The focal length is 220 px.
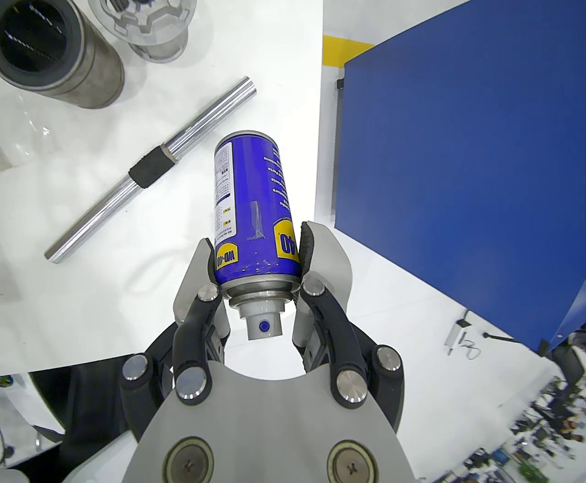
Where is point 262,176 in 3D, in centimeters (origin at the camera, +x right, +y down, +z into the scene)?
(-1.1, -3.3, 11.8)

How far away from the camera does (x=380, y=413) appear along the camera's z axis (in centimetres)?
5.5

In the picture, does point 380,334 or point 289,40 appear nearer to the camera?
point 289,40

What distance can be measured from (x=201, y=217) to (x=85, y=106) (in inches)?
4.57

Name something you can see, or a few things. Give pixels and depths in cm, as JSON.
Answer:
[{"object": "spray can", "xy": [249, 196], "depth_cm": 11.1}]

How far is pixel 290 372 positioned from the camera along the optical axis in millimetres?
1364

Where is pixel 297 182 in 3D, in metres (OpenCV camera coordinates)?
(0.016, -0.059, 0.233)

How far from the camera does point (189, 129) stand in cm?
17.3

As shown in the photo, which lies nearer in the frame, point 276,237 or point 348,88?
point 276,237

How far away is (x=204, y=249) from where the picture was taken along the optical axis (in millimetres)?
113

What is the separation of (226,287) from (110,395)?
34.86 inches

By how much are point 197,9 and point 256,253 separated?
198 mm

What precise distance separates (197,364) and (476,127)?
1.808 ft

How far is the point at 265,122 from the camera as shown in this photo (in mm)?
201

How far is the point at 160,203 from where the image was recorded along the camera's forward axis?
19.8cm

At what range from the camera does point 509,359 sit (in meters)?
2.57

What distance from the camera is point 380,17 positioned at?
86.9 centimetres

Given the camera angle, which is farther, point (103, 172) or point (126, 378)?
point (103, 172)
